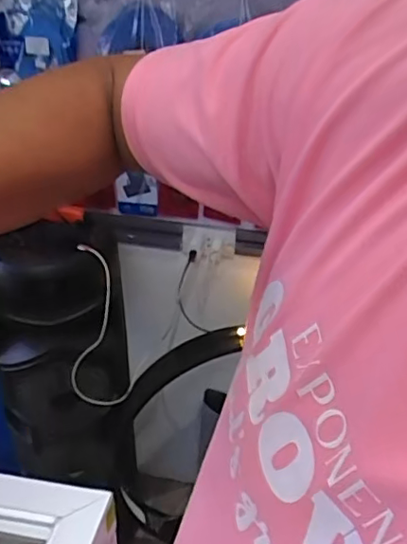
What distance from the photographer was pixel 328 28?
0.882 feet

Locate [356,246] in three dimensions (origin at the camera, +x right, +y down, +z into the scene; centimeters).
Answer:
(6.6, -1.1, 24.4)

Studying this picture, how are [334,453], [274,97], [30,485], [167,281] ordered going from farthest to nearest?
[167,281], [30,485], [274,97], [334,453]

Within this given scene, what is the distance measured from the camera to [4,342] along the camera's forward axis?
1.078 m

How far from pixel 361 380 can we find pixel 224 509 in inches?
4.70

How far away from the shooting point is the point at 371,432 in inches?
8.29

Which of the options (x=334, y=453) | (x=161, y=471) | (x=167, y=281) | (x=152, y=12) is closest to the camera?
(x=334, y=453)

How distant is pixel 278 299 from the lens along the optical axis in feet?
0.937

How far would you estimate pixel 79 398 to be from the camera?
3.771 feet

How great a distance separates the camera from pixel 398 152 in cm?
24.0

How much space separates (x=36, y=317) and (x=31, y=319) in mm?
12

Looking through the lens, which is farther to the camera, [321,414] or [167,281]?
[167,281]

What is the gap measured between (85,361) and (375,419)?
0.947m

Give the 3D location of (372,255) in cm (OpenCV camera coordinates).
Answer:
(7.1, -0.7, 23.6)

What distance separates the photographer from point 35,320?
1.037 meters

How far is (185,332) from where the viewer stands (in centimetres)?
125.1

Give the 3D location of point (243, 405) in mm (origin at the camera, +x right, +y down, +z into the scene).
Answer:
(20, 66, 281)

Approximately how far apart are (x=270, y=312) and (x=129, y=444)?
39.59 inches

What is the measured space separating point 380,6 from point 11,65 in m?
0.970

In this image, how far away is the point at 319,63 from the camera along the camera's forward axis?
10.46 inches

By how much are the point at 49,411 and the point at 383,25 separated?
3.468ft

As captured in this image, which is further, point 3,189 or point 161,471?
point 161,471

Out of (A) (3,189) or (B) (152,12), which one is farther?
(B) (152,12)
